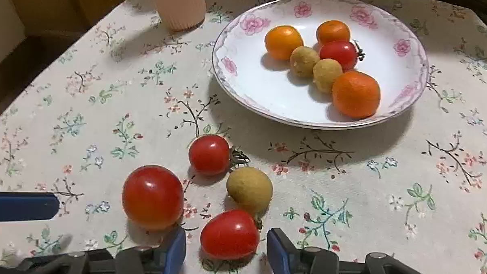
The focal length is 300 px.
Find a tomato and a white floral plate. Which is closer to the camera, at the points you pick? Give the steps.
Tomato: pixel (153, 194), depth ≈ 18.0 cm
White floral plate: pixel (261, 83), depth ≈ 25.1 cm
Depths: 18.0 < 25.1
Closer: tomato
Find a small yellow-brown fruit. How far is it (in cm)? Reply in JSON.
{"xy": [304, 57], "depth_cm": 22.9}
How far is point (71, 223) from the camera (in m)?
0.219
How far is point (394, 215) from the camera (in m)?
0.172
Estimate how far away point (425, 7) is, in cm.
23.3
